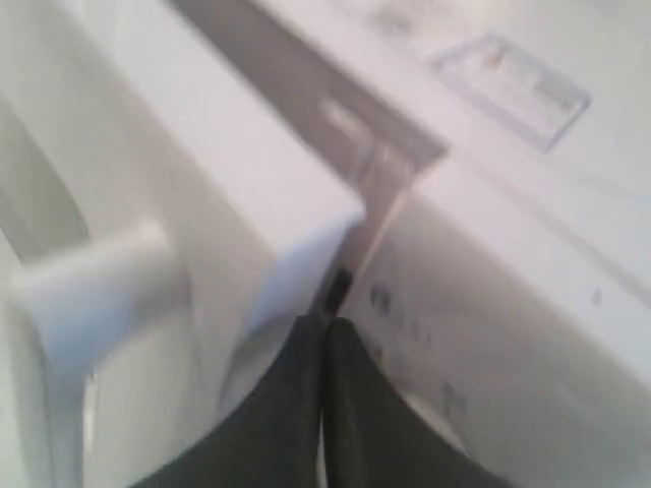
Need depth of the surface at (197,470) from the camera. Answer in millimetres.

That's 62 mm.

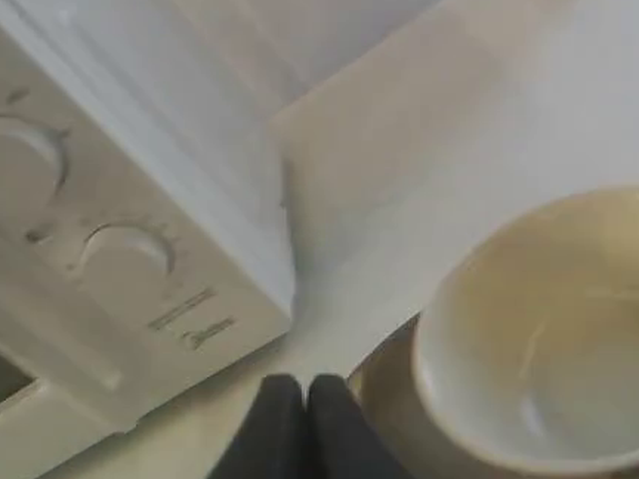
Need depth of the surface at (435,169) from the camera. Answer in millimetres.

That's 484 mm.

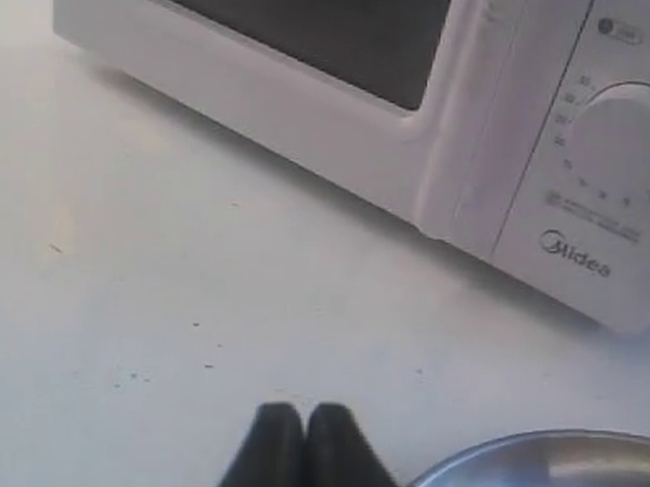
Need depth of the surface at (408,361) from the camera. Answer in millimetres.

That's 380 mm.

